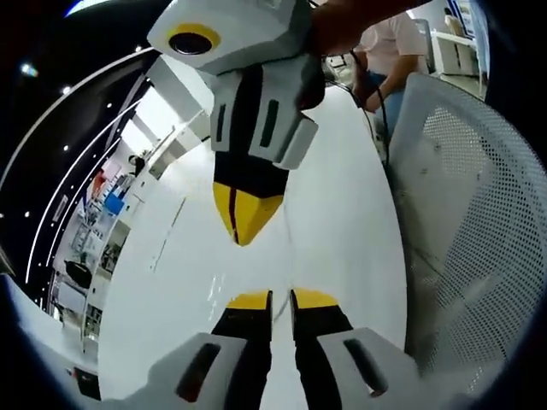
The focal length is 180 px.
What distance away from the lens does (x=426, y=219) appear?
0.163 m

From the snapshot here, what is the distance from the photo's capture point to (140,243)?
1.923 feet

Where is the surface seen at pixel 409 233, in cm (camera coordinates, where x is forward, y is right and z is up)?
(18.9, 17.3, -3.7)

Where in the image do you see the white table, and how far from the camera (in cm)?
[342,213], 25.0 cm

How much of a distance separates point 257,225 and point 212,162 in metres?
0.590

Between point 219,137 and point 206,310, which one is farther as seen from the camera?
point 206,310

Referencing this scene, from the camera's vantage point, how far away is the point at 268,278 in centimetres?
24.3

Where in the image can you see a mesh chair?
[470,239]

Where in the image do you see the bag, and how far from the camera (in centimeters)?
[218, 286], 27.6 centimeters

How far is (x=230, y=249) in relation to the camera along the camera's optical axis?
0.315m

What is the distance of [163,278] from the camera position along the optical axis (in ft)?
1.203

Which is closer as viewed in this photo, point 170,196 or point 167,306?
point 167,306

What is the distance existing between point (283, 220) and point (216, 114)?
0.214 metres

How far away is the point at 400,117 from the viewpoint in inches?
7.77

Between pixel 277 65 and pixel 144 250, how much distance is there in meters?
0.717

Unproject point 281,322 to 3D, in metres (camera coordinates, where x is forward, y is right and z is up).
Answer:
(0.194, 0.005, -0.148)

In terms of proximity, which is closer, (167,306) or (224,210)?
(224,210)

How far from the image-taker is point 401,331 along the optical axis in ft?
0.394

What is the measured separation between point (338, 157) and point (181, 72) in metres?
4.640

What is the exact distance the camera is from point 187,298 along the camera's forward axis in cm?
28.9
